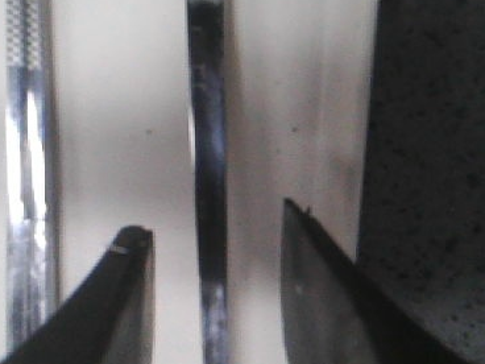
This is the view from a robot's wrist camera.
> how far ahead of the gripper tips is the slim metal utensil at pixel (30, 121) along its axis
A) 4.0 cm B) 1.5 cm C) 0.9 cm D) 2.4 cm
A
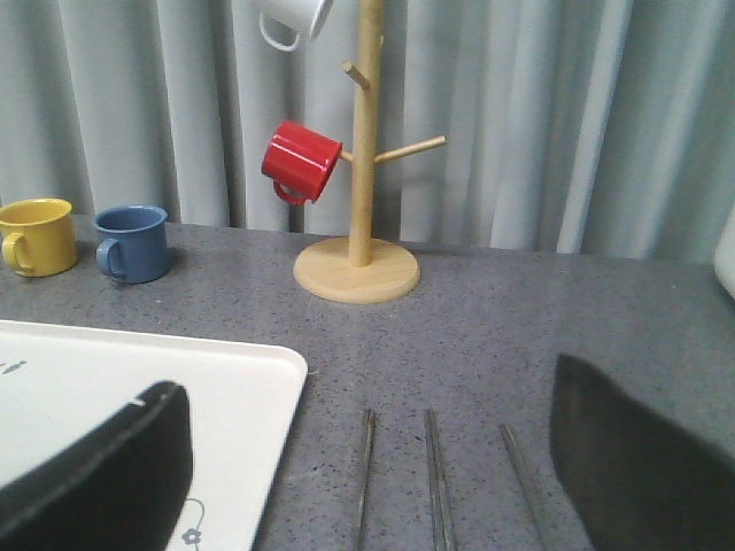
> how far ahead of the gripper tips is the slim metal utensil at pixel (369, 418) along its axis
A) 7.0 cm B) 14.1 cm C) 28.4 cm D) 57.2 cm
C
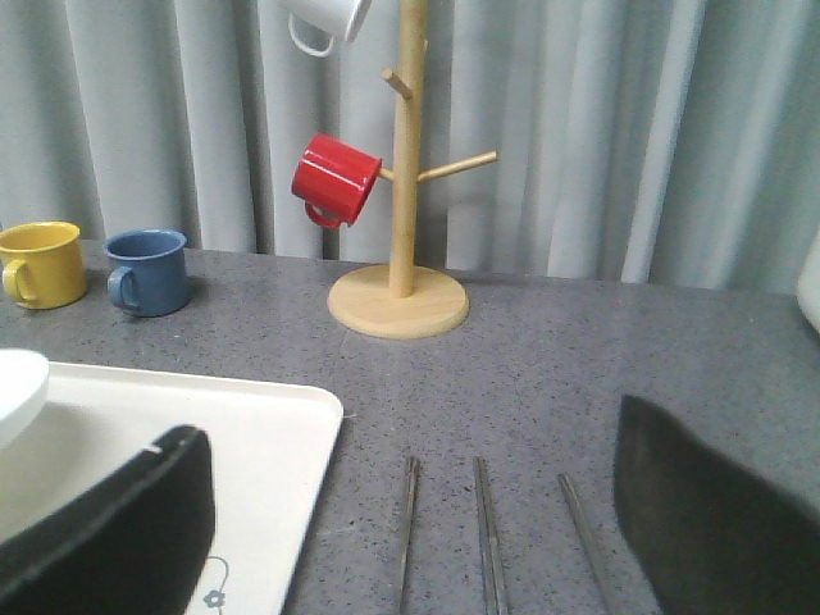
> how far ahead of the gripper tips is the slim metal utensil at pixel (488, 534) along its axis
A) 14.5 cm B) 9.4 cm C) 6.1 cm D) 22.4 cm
D
